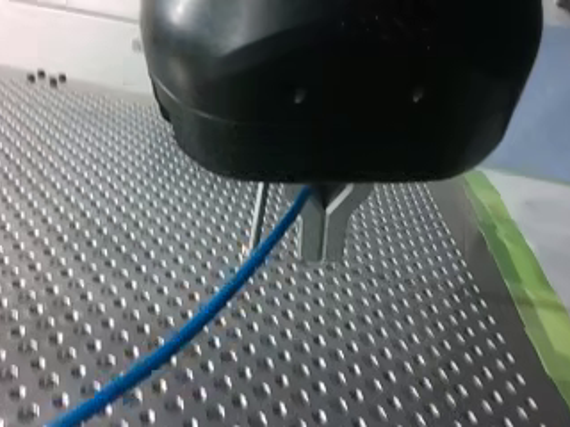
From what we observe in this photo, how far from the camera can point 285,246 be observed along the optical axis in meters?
0.421

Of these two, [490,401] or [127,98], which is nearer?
[490,401]

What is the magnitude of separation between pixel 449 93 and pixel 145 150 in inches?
19.86

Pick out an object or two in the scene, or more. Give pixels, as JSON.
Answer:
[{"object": "thin blue cable", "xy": [198, 321]}]

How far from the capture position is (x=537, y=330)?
0.376 metres

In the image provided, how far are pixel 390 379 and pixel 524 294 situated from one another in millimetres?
176

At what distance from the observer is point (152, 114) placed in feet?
2.208

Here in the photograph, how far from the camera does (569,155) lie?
0.905 meters

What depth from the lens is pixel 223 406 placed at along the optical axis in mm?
259

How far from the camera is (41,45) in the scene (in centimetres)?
117.6

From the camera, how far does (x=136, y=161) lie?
524 mm

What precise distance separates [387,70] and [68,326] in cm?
26.3

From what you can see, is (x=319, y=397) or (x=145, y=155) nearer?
(x=319, y=397)

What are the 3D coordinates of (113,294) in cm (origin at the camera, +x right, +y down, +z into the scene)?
(-10.6, 5.0, 33.0)

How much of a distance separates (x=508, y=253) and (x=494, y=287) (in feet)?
0.254

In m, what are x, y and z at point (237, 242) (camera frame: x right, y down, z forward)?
(-0.036, 0.023, 0.412)

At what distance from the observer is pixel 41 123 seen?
0.572 meters

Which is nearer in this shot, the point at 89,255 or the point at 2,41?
the point at 89,255
